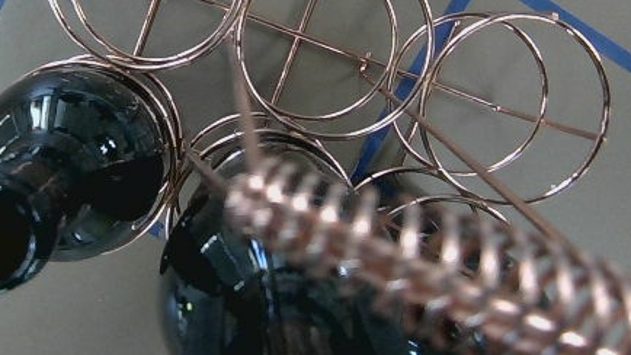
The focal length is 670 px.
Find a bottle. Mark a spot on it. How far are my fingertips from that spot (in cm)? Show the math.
Where the fingertips would meet: at (288, 340), depth ≈ 16.0 cm
Bottle: at (67, 157), depth ≈ 21.3 cm
Forward = object depth − fingertip depth = 21.3 − 16.0 = 5.3 cm
Right of the fingertips ≈ -6.6 cm
Down from the fingertips ≈ -3.8 cm
Total distance = √(forward² + right² + down²) = √(5.3² + (-6.6)² + (-3.8)²) = 9.3 cm
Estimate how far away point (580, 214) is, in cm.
42.4
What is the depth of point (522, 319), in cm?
12.2
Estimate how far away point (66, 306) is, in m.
0.420
